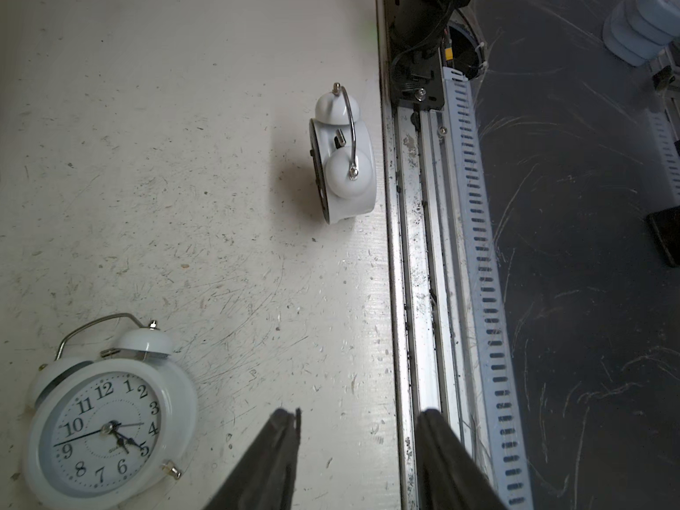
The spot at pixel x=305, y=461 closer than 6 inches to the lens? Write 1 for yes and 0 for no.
0
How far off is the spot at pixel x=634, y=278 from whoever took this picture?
14.0 inches
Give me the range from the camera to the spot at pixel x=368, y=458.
10.0 inches
